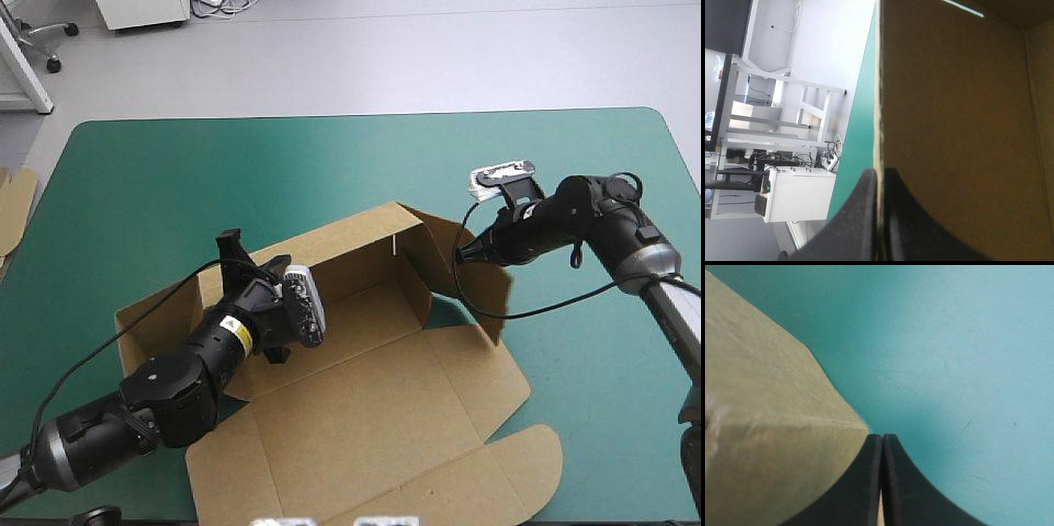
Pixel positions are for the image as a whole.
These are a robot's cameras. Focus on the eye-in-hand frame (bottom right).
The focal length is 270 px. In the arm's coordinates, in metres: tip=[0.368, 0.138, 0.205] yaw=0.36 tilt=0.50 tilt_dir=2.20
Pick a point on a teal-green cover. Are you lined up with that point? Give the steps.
Teal-green cover: at (950, 374)
Going straight down, the gripper lands at: (899, 434)
Offset right in the image ~ 0.045 m
Offset up in the image ~ 0.056 m
Image right, in the arm's axes = (cos(yaw), sin(yaw)) = (cos(0.36), sin(0.36)) = (0.936, 0.352)
Image up, in the arm's axes = (-sin(yaw), cos(yaw)) = (-0.352, 0.936)
Move = offset right * image right + offset up * image up = 0.045 * (0.936, 0.352) + 0.056 * (-0.352, 0.936) = (0.022, 0.068) m
Target = tip + move = (0.368, 0.138) + (0.022, 0.068) = (0.390, 0.206) m
Length of the move = sqrt(0.022**2 + 0.068**2) = 0.071 m
Lined up (within 0.02 m)? 0.071 >= 0.02, so no
